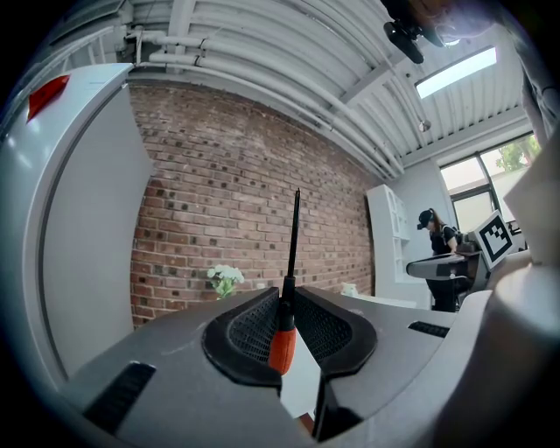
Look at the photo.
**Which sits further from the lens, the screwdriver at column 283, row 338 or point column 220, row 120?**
Point column 220, row 120.

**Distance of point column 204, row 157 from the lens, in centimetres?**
71.6 cm.

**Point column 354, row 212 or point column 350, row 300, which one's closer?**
Point column 350, row 300.

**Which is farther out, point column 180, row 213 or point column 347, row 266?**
Point column 347, row 266.

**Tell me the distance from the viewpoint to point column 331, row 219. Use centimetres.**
116.8 cm.

